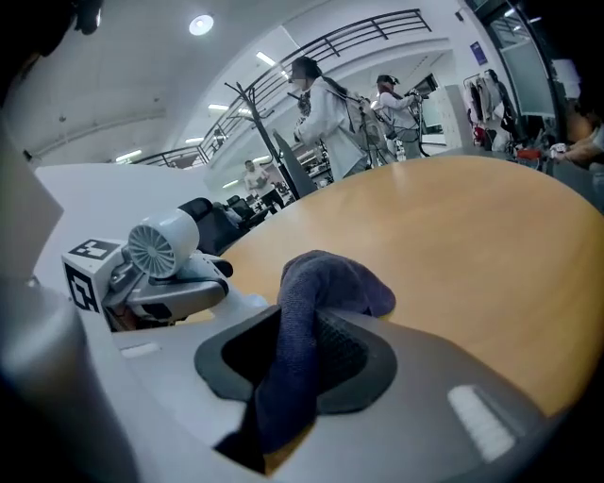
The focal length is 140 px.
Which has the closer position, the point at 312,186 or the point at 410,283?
the point at 410,283

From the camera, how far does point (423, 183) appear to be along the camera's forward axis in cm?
24.4

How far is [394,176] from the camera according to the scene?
0.356 m

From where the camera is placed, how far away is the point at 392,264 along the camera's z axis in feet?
0.466

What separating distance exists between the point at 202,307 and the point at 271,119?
398.6 centimetres

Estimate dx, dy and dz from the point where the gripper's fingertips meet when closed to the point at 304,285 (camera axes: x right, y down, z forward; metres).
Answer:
(0.010, -0.019, -0.006)

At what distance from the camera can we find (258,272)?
0.947 feet

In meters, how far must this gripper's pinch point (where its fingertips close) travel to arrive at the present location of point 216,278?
0.081

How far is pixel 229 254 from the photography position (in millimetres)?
529

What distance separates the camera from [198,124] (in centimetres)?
331.5

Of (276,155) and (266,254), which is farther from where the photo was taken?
(276,155)

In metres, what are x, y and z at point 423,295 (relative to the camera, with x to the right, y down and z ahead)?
(0.106, 0.050, 0.096)

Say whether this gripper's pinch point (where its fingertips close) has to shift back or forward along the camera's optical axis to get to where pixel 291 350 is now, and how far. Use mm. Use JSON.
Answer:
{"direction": "back", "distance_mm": 28}

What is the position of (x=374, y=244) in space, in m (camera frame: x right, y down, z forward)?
(0.101, 0.009, 0.184)

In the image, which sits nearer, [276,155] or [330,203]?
[330,203]

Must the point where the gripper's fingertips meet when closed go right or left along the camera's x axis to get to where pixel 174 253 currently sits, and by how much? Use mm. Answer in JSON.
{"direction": "left", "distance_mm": 105}

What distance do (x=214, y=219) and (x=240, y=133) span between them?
337.4 centimetres

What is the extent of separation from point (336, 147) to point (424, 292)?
93.5 cm

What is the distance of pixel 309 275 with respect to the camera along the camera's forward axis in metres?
0.103

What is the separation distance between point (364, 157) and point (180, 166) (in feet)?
17.314

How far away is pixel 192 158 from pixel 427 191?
19.273 ft

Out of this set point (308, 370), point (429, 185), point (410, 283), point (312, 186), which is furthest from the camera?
point (312, 186)

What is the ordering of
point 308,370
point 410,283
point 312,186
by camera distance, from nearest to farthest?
point 308,370 → point 410,283 → point 312,186

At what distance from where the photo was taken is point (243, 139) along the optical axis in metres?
3.175

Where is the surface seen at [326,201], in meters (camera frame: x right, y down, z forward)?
(0.087, -0.128, 0.477)

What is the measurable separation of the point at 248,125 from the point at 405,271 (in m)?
4.197

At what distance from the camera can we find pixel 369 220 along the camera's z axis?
240mm
